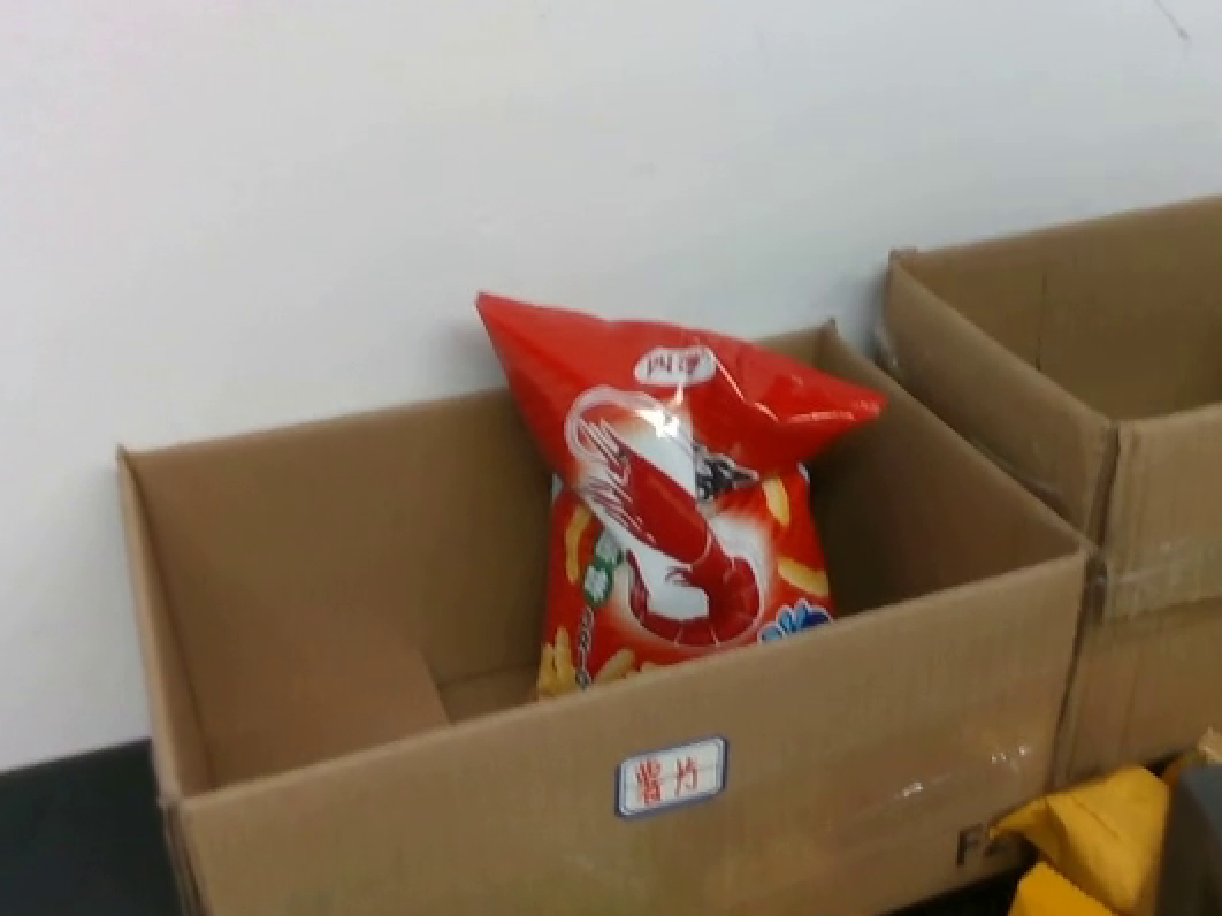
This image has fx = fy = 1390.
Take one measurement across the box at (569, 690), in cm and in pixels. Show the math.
True size: about 31.1 cm
Edge pixels: (157, 762), (1078, 602)
Size in pixels = sqrt((1078 - 157)^2 + (762 - 602)^2) = 935 px
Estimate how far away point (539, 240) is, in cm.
59.4
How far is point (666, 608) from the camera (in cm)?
54.4
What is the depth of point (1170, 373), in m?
0.750
